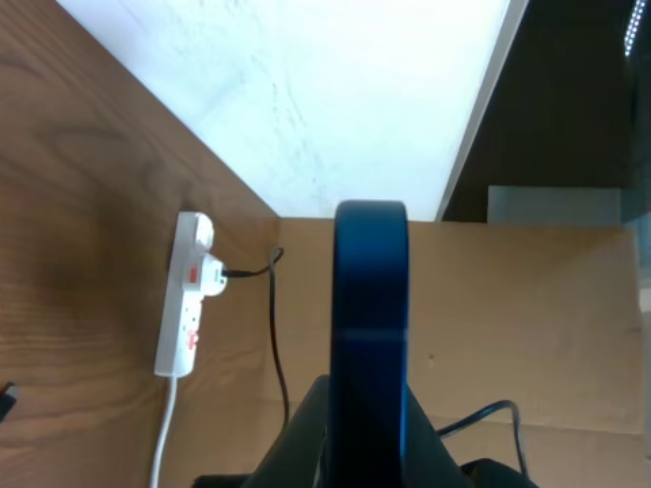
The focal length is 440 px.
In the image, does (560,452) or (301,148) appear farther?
(560,452)

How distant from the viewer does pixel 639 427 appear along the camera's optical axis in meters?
0.78

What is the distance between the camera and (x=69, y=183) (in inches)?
15.25

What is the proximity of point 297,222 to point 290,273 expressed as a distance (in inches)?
4.62

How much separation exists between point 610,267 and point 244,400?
2.520ft

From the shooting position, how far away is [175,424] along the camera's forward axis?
1.928 ft

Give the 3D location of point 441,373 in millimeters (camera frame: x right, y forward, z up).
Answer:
(235, 880, -262)

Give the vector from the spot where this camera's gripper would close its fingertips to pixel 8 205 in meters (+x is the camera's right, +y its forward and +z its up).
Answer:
(-0.233, 0.234, 0.062)

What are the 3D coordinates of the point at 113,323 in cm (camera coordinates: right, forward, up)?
(-21.3, 45.5, -8.0)

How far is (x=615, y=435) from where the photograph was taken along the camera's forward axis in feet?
2.58

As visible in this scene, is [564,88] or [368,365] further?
[564,88]

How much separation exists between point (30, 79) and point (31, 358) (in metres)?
0.21

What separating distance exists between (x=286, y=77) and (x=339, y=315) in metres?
0.42

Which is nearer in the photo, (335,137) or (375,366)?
(375,366)

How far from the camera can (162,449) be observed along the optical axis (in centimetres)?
54.9

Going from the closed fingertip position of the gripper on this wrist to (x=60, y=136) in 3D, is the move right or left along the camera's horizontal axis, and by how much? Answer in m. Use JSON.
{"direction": "left", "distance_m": 0.222}

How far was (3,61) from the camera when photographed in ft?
1.04

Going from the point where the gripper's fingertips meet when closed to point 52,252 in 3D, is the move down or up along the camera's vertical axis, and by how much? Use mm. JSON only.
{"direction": "up", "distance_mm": 27}

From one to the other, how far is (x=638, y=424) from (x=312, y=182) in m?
0.75

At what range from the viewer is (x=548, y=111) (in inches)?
29.46

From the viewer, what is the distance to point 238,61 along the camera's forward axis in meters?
0.43

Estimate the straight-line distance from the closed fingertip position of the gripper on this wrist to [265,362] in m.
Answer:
0.91

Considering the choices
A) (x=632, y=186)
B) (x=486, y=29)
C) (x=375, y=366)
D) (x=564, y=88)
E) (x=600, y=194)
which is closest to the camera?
(x=375, y=366)

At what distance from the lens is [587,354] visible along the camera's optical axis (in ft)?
2.71

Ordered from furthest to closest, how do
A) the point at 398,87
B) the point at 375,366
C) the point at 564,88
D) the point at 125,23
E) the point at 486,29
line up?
1. the point at 564,88
2. the point at 398,87
3. the point at 125,23
4. the point at 486,29
5. the point at 375,366

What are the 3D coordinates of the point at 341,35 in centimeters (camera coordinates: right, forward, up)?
(1.4, 37.4, 17.7)
